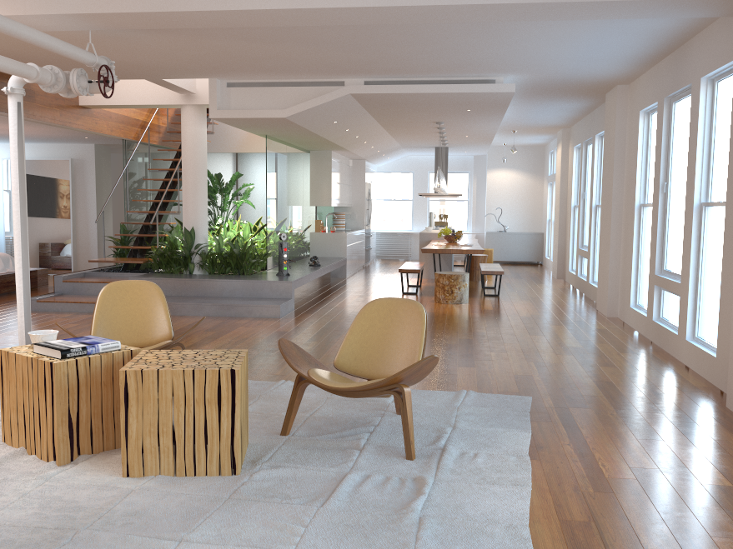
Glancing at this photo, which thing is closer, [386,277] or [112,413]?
[112,413]

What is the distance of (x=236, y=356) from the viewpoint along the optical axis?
12.2 ft

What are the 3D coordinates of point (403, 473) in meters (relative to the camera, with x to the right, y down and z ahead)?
(0.18, 0.95, 3.52)

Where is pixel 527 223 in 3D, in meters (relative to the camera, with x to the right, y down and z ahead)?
(3.76, -1.19, 17.29)

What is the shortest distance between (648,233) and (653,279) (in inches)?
29.4

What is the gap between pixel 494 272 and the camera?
10576mm

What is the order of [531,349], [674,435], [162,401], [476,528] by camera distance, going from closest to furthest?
[476,528], [162,401], [674,435], [531,349]

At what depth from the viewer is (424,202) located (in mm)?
18095

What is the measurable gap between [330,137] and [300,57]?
3674 mm

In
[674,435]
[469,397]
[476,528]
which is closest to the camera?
[476,528]

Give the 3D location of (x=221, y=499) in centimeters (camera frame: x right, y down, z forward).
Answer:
(-63, 98, 319)

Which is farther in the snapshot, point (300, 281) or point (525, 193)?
point (525, 193)

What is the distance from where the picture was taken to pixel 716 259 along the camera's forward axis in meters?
5.68

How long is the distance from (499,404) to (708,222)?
2.49 metres

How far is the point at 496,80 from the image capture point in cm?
813

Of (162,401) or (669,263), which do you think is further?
(669,263)

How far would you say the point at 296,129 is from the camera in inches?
378

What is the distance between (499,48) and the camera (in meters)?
6.69

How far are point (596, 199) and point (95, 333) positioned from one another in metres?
7.79

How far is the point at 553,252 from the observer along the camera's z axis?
554 inches

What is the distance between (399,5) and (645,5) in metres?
1.63

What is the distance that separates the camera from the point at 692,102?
20.1 feet

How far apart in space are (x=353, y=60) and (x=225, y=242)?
145 inches
